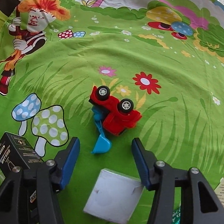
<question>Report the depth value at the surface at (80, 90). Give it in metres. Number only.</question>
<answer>0.154</answer>
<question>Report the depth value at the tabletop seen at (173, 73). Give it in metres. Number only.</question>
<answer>0.163</answer>
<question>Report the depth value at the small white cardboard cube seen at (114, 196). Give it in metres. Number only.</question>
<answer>0.081</answer>
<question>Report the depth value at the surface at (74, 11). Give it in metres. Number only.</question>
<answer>0.212</answer>
